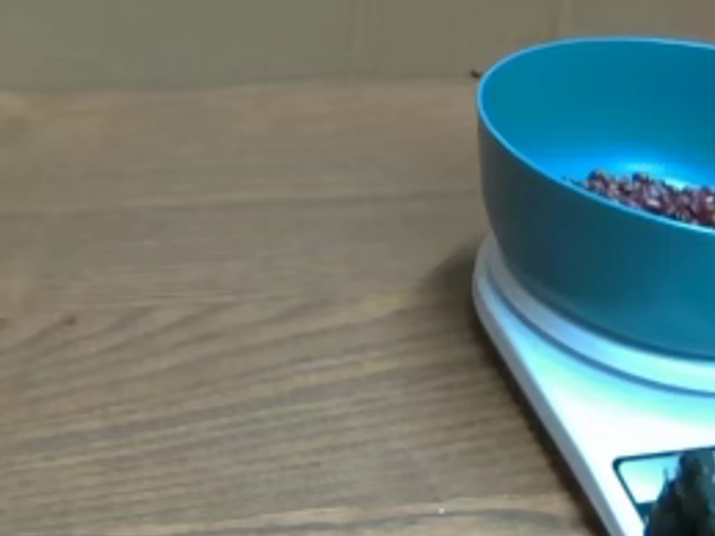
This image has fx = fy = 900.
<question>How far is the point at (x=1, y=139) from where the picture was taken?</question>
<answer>51.3 centimetres</answer>
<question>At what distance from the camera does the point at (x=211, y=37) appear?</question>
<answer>58.4 centimetres</answer>
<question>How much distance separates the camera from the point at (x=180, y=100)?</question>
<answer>57.7 centimetres</answer>
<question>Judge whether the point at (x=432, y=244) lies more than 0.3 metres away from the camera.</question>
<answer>yes</answer>
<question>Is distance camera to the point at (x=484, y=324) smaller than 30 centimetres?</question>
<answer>no</answer>
